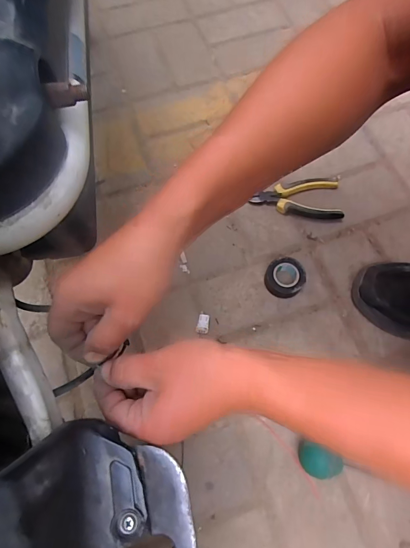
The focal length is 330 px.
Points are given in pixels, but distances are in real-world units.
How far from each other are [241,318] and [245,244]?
124mm

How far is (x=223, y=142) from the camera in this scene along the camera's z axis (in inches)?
8.96

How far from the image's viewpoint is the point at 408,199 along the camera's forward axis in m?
0.55

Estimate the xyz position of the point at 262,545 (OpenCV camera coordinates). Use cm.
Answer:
(6.9, 32.3, 38.9)

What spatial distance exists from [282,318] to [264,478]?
0.689ft

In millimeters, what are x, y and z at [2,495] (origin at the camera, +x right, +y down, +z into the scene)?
(-90, 98, 144)

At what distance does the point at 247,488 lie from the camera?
1.341ft

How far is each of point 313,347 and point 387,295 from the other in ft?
0.40

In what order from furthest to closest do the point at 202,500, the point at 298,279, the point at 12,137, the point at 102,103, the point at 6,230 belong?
the point at 102,103, the point at 298,279, the point at 202,500, the point at 6,230, the point at 12,137

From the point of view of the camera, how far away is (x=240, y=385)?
0.709 ft

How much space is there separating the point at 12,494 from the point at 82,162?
0.19 meters

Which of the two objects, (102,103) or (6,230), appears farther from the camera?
(102,103)

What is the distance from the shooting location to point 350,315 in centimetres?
48.3

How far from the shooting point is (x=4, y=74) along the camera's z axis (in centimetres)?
17.8

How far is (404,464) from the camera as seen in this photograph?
178 millimetres

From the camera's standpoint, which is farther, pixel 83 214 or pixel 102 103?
pixel 102 103

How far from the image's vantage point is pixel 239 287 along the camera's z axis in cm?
50.4

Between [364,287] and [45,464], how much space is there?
0.43 m

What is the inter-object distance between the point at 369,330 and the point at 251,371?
329mm

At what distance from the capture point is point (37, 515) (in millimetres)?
155

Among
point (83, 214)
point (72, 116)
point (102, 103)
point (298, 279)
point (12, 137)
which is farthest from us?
point (102, 103)

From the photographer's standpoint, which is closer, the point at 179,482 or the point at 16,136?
the point at 16,136

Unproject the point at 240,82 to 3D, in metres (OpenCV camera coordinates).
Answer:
(0.070, -0.378, 0.646)
